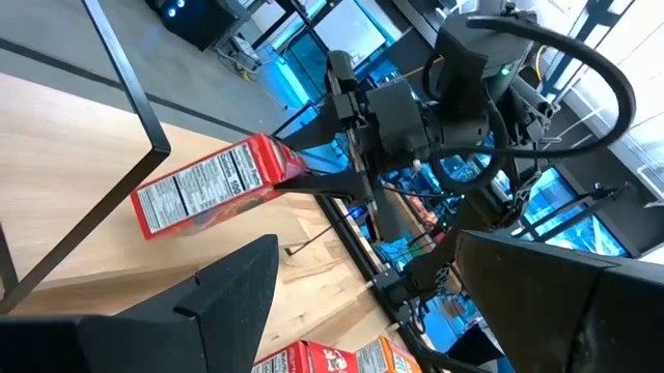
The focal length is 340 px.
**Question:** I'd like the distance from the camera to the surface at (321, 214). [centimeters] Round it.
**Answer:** I'd estimate 75 cm.

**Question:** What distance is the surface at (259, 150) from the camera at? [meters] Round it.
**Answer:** About 0.26 m.

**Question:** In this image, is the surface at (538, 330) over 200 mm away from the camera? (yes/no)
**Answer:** No.

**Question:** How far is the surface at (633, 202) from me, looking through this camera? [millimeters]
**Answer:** I'd say 2457 mm.

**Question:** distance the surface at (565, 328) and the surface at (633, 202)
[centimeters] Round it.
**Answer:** ~323 cm

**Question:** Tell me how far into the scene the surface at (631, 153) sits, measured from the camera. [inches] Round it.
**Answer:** 96 in.

